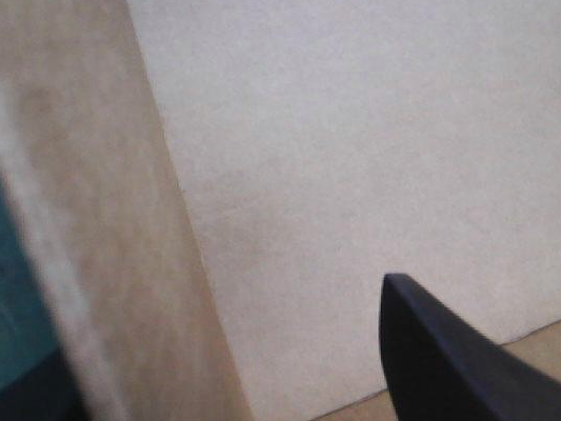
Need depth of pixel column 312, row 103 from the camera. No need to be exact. 16 centimeters
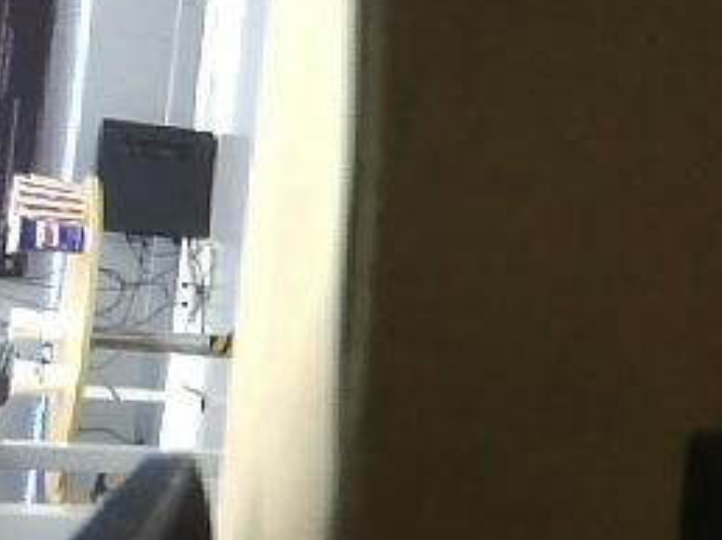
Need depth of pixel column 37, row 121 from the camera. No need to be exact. 553 centimeters
